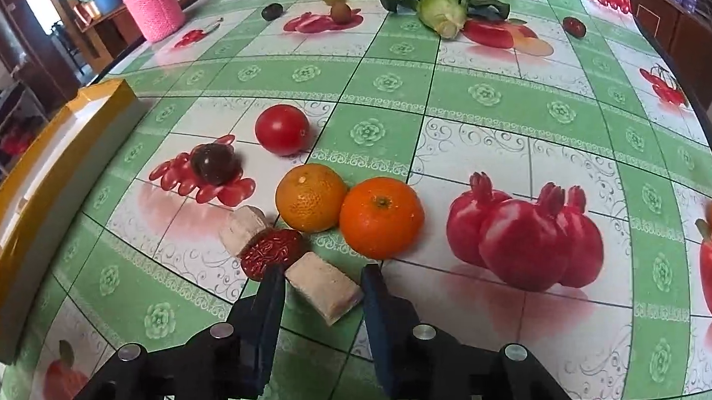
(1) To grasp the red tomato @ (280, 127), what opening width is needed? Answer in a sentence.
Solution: That'd be about 0.030 metres.
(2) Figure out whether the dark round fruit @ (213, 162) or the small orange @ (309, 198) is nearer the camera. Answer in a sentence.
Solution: The small orange is closer.
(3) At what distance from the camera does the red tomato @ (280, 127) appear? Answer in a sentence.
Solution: The camera is 0.165 metres from the red tomato @ (280, 127).
